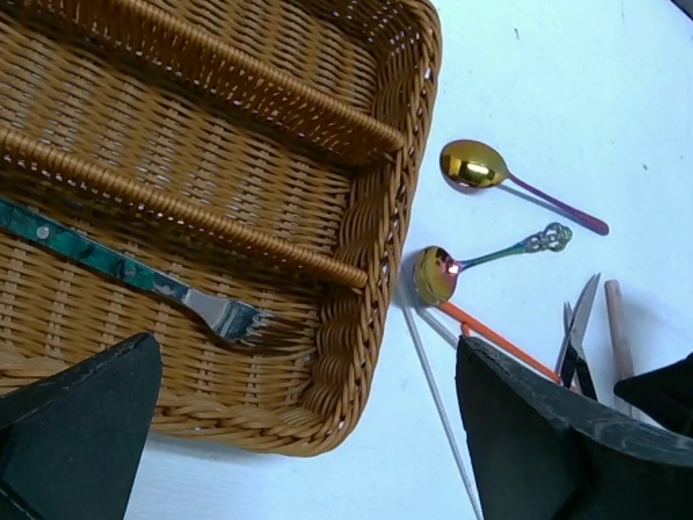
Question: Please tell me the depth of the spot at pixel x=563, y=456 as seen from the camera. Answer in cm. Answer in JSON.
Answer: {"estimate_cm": 8.0}

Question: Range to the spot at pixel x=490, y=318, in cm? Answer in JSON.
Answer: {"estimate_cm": 42.9}

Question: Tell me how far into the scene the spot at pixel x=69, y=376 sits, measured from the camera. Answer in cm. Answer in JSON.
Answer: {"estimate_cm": 10.5}

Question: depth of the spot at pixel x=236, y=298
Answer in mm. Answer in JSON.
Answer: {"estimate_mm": 317}

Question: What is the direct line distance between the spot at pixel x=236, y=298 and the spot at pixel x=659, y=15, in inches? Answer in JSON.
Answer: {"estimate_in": 23.2}

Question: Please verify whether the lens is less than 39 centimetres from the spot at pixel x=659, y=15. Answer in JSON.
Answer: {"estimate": false}

